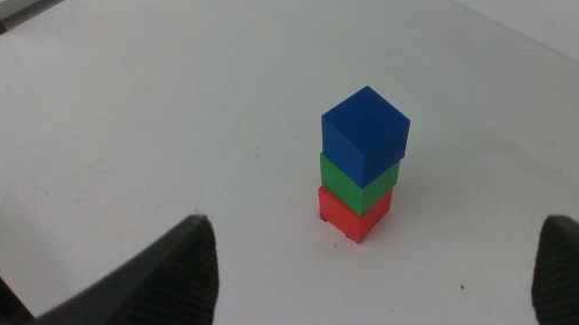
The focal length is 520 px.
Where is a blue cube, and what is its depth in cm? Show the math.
Position in the image: (364, 124)
Edges: (335, 164), (392, 106)
Apparent size = sqrt((392 - 335)**2 + (164 - 106)**2) = 81 px
Real size ~ 6.5 cm
Distance = focal length * real size / apparent size = 520 * 6.5 / 81 = 41.7 cm
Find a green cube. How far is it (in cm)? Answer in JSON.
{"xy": [359, 198], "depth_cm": 43.5}
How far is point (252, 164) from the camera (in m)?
0.546
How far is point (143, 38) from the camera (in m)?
0.651
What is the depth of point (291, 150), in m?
0.558
